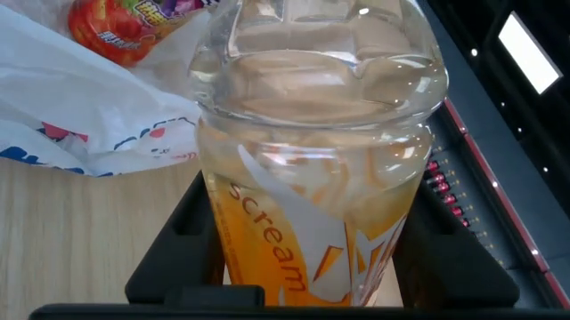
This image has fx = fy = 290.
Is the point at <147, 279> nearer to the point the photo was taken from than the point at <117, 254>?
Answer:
yep
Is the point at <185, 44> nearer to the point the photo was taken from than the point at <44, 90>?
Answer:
nope
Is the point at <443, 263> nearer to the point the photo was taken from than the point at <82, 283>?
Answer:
yep
